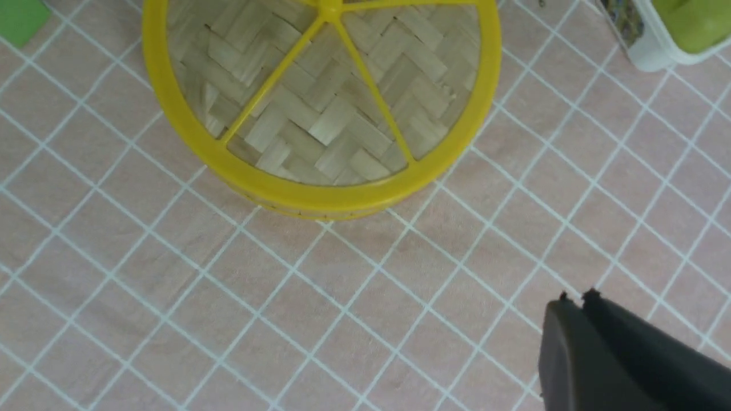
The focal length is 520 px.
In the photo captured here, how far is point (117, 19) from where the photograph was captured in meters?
0.40

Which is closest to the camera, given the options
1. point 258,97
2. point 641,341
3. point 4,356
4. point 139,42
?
point 641,341

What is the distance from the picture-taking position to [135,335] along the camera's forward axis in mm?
367

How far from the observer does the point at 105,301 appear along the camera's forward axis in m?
0.37

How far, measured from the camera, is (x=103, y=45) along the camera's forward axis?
396 mm

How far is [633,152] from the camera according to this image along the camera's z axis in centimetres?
42.6

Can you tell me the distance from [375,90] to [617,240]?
0.773 ft

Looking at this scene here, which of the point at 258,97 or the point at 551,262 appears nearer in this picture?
the point at 258,97

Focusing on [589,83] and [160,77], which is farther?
[589,83]

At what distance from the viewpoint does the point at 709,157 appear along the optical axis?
1.417 feet

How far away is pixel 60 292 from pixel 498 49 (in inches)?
13.51

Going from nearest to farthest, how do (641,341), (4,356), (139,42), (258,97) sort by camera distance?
(641,341) → (258,97) → (4,356) → (139,42)

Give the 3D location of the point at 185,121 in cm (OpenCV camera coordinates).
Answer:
(-11.5, -5.7, 31.4)

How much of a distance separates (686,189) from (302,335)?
0.33 meters

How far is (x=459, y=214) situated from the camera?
15.86 inches

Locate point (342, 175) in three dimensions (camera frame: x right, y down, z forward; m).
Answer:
(-0.021, -0.024, 0.315)

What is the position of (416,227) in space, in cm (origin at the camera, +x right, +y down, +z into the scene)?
(3.1, 1.0, 39.8)

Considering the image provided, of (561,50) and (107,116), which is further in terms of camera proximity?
(561,50)

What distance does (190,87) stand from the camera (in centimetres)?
31.5

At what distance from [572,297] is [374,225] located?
0.16 meters

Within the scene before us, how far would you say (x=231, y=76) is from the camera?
0.31 m

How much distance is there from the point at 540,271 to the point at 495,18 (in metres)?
0.19
